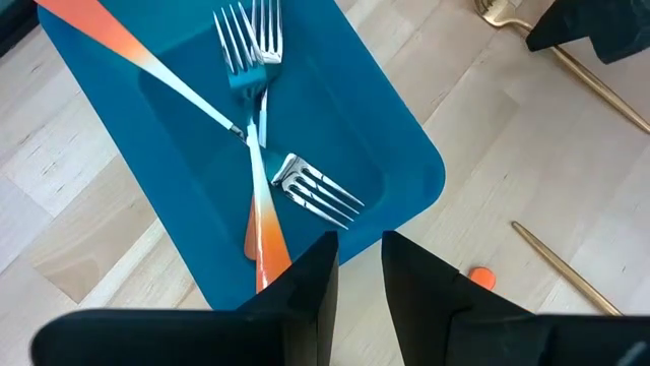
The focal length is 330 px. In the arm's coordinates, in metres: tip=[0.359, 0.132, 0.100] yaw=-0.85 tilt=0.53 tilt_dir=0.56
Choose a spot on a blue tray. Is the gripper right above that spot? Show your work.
Blue tray: pixel (341, 121)
Where the gripper would land: (329, 243)
Error right in the picture ≈ 0.008 m
Error up in the picture ≈ 0.083 m
Picture right, in the arm's axes = (cos(yaw), sin(yaw)) = (cos(-0.85), sin(-0.85)) = (0.660, -0.751)
Picture up, in the arm's axes = (-sin(yaw), cos(yaw)) = (0.751, 0.660)
Move = error right × picture right + error up × picture up = 0.008 × (0.660, -0.751) + 0.083 × (0.751, 0.660) = (0.068, 0.049) m
New position = tip + move = (0.359, 0.132) + (0.068, 0.049) = (0.427, 0.181) m
Distance to move = √(0.068² + 0.049²) = 0.084 m
Lined up (within 0.02 m)? 0.084 ≥ 0.02, so no
